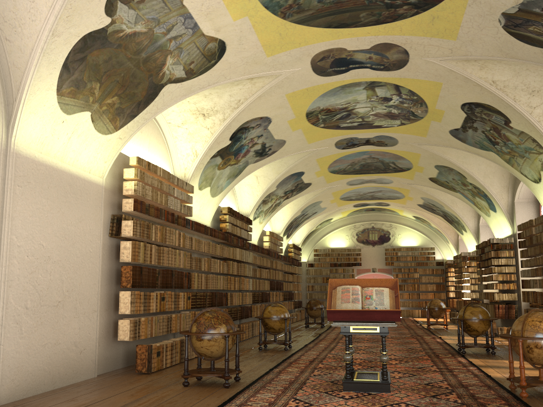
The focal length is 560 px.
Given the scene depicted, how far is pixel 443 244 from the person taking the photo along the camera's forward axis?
39.4 m

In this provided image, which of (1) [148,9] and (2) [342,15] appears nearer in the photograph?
(1) [148,9]

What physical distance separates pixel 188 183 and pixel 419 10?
25.3ft

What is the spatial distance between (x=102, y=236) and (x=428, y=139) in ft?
42.0

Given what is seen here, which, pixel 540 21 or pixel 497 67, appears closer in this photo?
pixel 540 21

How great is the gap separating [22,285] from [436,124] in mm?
13763

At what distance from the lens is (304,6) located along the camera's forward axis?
36.9ft

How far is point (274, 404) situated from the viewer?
8512mm

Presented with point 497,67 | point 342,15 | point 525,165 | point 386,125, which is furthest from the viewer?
point 386,125

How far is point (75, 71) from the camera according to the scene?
964cm

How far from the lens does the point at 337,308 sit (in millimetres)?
9607

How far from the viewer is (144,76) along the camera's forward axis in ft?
37.0

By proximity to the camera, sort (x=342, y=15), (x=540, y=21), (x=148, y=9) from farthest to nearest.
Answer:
1. (x=342, y=15)
2. (x=540, y=21)
3. (x=148, y=9)

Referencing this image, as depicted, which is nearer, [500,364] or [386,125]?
[500,364]

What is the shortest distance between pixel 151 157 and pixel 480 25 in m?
8.61

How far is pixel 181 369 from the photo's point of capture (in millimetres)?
12490

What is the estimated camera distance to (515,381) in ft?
31.0

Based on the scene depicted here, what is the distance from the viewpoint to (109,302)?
40.4ft

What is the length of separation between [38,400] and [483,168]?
18.0 m

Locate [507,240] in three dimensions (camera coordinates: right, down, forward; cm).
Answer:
(922, 143, 2184)

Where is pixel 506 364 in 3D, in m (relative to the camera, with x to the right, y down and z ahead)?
(5.65, 3.87, 13.37)

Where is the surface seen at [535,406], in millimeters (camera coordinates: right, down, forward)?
(4005, 3089, 8472)

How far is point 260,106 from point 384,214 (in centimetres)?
2648
